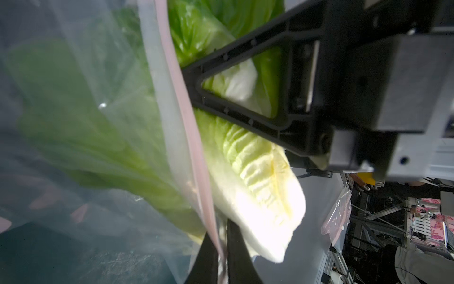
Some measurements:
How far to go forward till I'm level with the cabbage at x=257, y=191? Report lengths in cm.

0.9 cm.

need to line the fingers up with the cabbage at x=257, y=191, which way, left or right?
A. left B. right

B

